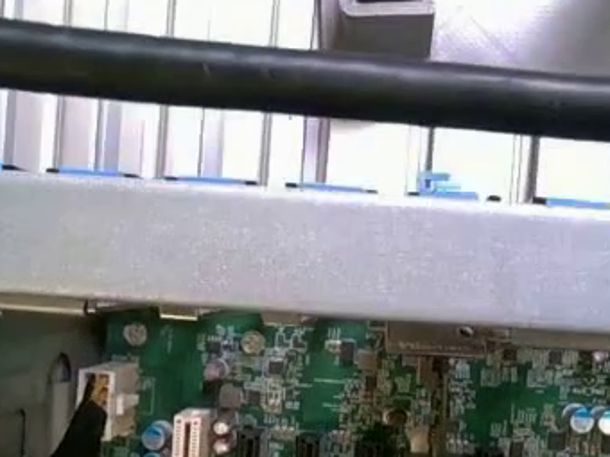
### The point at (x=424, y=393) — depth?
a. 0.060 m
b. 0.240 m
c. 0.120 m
b

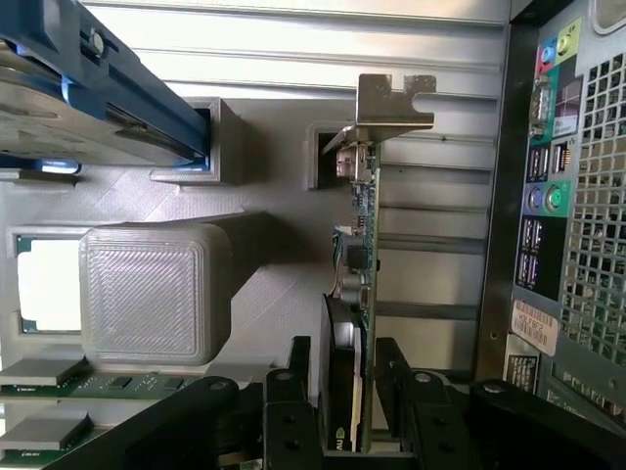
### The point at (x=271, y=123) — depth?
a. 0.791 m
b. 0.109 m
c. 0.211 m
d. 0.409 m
c

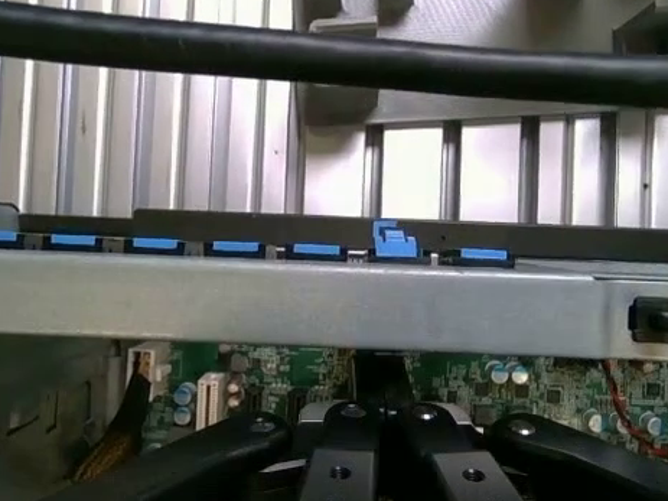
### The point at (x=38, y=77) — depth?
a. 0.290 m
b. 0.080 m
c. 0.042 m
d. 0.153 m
a

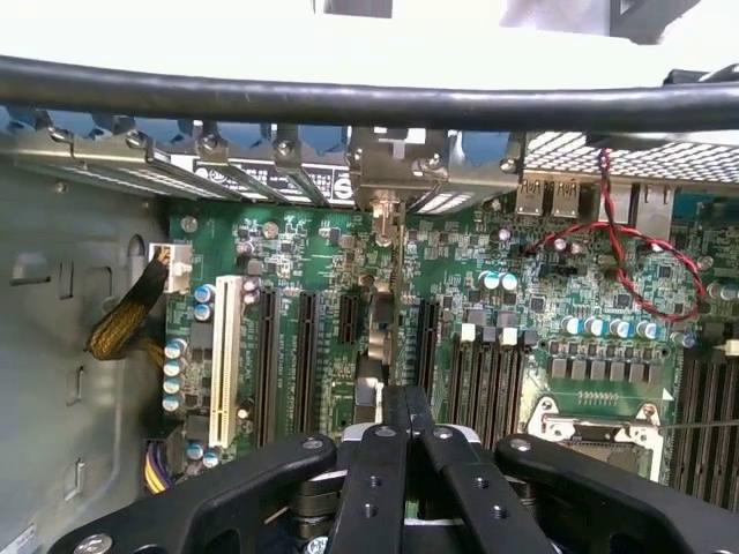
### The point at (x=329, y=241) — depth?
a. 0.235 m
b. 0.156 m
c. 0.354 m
a

